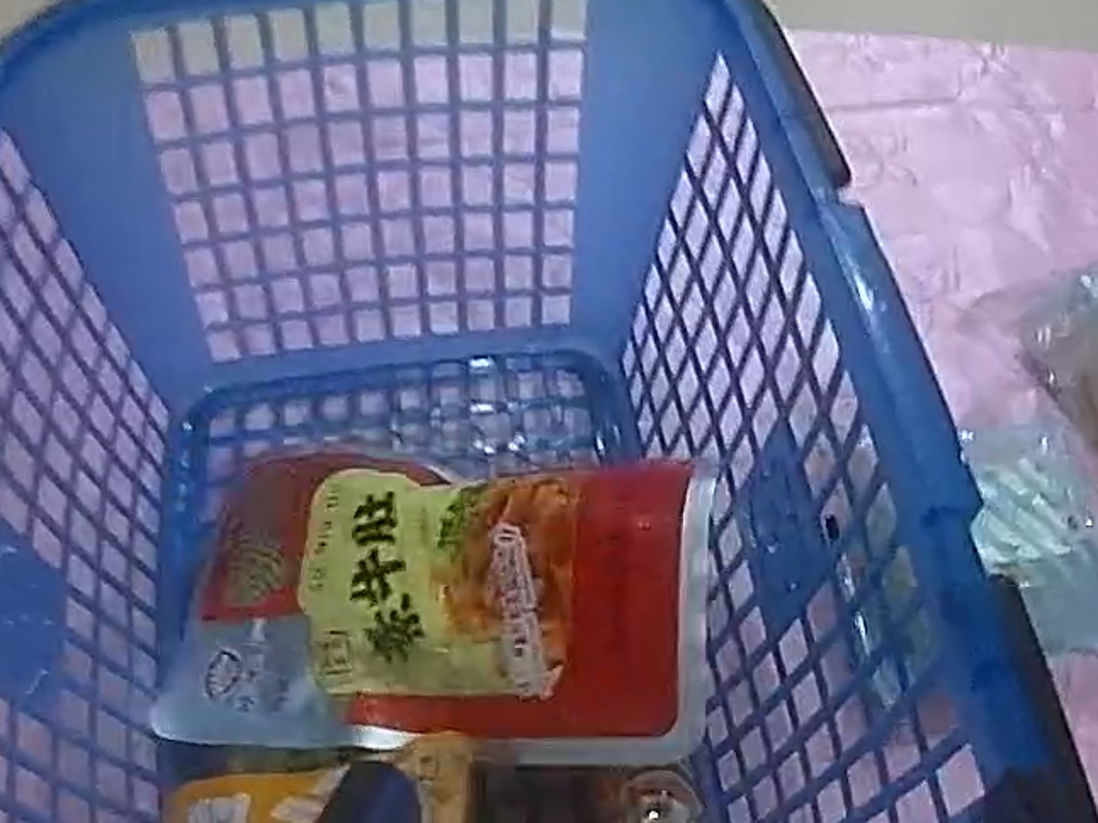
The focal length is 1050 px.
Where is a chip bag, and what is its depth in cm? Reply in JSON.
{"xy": [371, 601], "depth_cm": 21.4}
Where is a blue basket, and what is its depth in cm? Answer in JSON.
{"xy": [493, 203], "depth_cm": 25.8}
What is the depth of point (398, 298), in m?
0.28
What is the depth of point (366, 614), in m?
0.21
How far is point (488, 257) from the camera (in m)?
0.27
